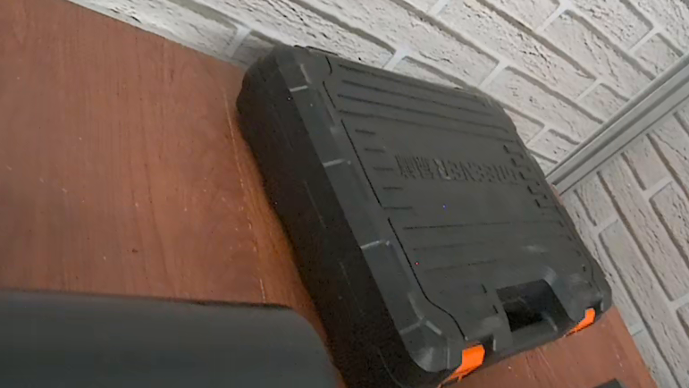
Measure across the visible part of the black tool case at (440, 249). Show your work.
True size: about 25.9 cm
Edges: (365, 66), (487, 362)
Size in pixels = sqrt((487 - 365)^2 + (362 - 66)^2) = 320 px
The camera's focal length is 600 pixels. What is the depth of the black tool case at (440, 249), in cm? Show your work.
Depth = focal length * true size / size in pixels = 600 * 25.9 / 320 = 48.6 cm
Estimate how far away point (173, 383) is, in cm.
15.1
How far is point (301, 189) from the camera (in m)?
0.450
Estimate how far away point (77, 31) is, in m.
0.448
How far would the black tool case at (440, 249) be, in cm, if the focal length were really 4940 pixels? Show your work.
Depth = focal length * true size / size in pixels = 4940 * 25.9 / 320 = 399.8 cm
